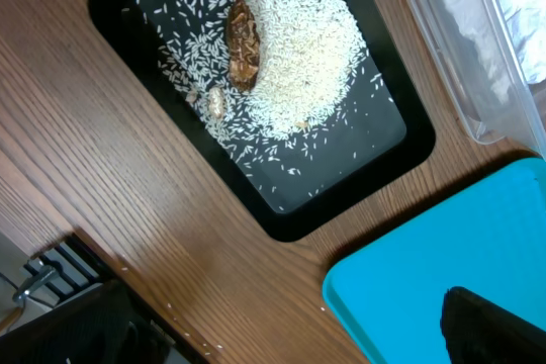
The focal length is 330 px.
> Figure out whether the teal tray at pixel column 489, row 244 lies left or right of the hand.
Right, judging by the image.
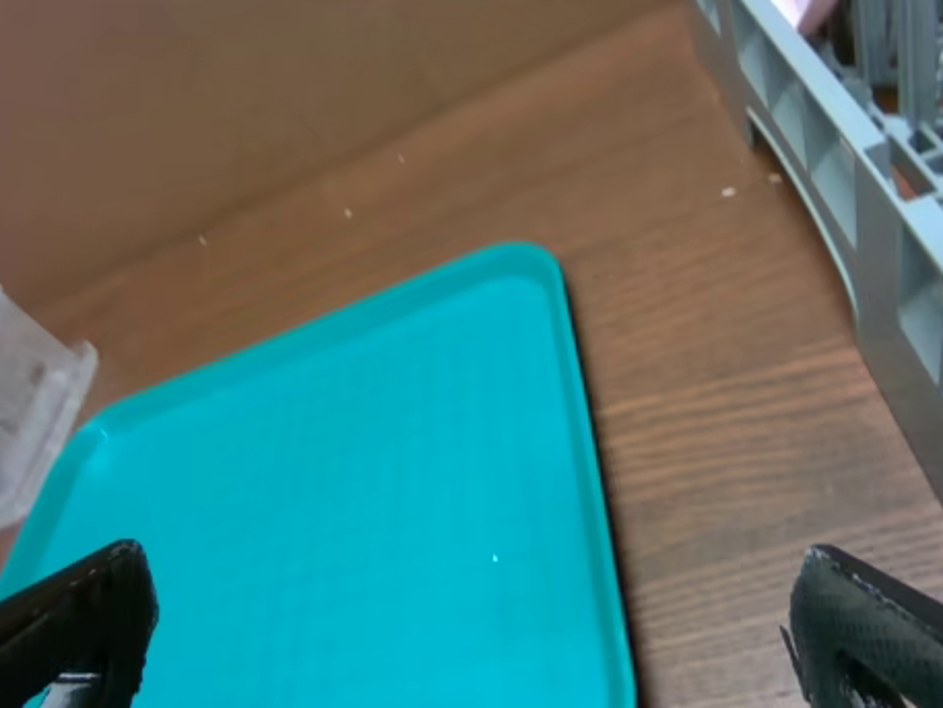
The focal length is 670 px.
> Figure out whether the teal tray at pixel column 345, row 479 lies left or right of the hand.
Left, judging by the image.
